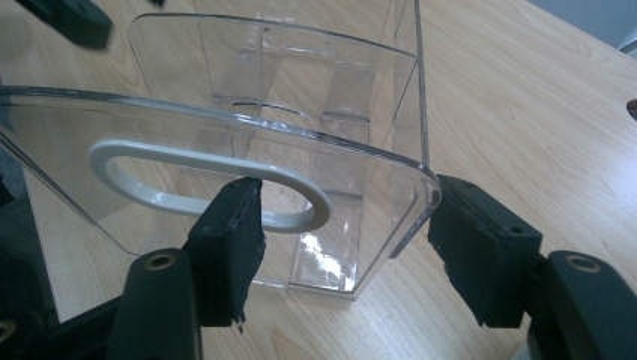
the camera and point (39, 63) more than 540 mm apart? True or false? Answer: False.
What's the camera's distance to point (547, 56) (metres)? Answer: 0.371 m.
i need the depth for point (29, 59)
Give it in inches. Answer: 12.3 in.
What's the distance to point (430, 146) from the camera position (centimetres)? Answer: 28.3 cm.
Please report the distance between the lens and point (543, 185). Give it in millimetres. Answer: 267 mm.
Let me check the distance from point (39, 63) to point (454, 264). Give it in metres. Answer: 0.399 m.
